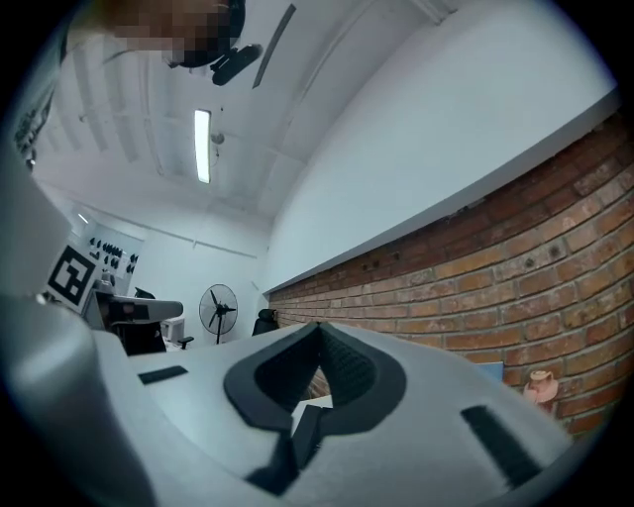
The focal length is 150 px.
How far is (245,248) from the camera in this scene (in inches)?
111.30

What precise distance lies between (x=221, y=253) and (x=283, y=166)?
1.95 metres

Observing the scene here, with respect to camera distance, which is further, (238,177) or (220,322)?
(238,177)

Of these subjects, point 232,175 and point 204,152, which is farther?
point 232,175

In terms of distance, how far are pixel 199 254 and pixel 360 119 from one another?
310.9cm

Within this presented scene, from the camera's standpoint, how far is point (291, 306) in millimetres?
1527

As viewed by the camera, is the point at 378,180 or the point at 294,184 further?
the point at 294,184

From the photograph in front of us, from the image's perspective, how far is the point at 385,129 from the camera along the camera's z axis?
0.64m

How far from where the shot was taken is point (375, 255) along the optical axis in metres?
0.72

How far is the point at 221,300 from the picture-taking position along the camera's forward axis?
206.6 cm

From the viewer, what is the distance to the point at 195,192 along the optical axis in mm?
2640

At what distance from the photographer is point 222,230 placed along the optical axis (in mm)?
2713

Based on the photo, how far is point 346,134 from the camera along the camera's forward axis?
1.07m

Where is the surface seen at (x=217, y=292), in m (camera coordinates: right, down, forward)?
(-1.640, 0.691, 2.088)

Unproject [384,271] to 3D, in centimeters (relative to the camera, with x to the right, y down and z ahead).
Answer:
(29.9, 10.1, 64.9)

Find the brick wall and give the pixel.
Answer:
(514, 266)

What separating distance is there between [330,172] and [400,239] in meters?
0.83

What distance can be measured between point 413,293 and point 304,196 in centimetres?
145.4
